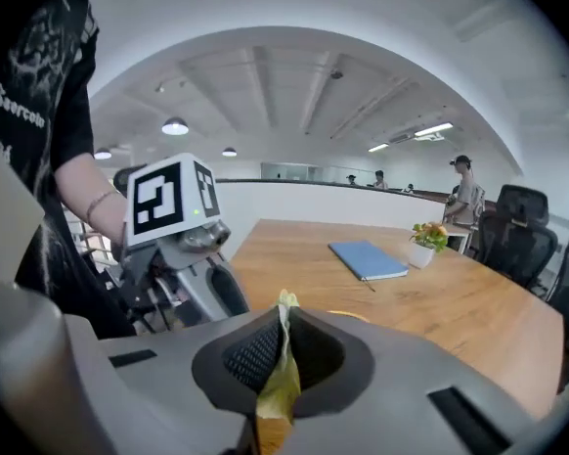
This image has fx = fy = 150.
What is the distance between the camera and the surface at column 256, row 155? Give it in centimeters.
Somewhere near 486.5 centimeters.
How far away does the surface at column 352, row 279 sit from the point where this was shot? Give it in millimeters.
Around 302 millimeters.
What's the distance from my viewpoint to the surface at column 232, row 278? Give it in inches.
Looks like 7.0 inches.
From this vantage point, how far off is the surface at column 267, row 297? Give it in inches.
Roughly 9.5 inches.
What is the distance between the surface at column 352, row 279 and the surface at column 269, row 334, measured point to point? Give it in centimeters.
Somewhere around 28.3 centimeters.
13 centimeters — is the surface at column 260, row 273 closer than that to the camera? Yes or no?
no
